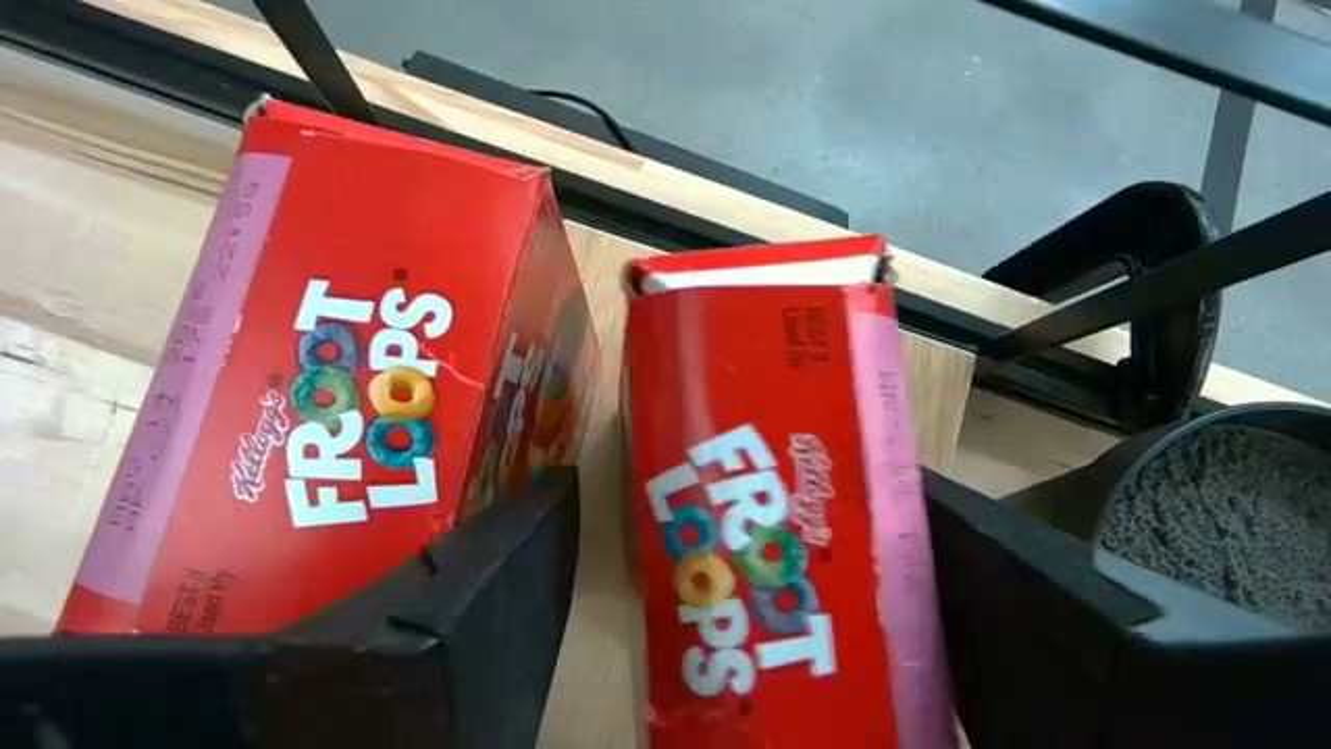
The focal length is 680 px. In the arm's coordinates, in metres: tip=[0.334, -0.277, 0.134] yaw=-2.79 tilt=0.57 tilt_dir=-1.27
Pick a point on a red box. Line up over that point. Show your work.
Red box: pixel (760, 313)
Going straight down, the gripper lands at: (743, 490)
Gap right in the image: about -0.002 m
Gap up in the image: about 0.021 m
Image right, in the arm's axes = (cos(yaw), sin(yaw)) = (cos(-2.79), sin(-2.79)) = (-0.939, -0.344)
Image up, in the arm's axes = (-sin(yaw), cos(yaw)) = (0.344, -0.939)
Move = gap right * image right + gap up * image up = -0.002 * (-0.939, -0.344) + 0.021 * (0.344, -0.939) = (0.009, -0.019) m
New position = tip + move = (0.334, -0.277) + (0.009, -0.019) = (0.343, -0.296) m
Distance to move = sqrt(0.009^2 + (-0.019)^2) = 0.021 m
Lined up before the move (within 0.02 m)? 0.021 >= 0.02, so no
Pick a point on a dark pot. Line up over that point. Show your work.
Dark pot: pixel (1228, 500)
Going straight down, the gripper lands at: (743, 490)
Gap right in the image: about 0.135 m
Gap up in the image: about 0.000 m
Image right, in the arm's axes = (cos(yaw), sin(yaw)) = (cos(-2.79), sin(-2.79)) = (-0.939, -0.344)
Image up, in the arm's axes = (-sin(yaw), cos(yaw)) = (0.344, -0.939)
Move = gap right * image right + gap up * image up = 0.135 * (-0.939, -0.344) + 0.000 * (0.344, -0.939) = (-0.127, -0.046) m
New position = tip + move = (0.334, -0.277) + (-0.127, -0.046) = (0.207, -0.323) m
Distance to move = sqrt((-0.127)^2 + (-0.046)^2) = 0.135 m
Lined up before the move (within 0.02 m)? 0.135 >= 0.02, so no
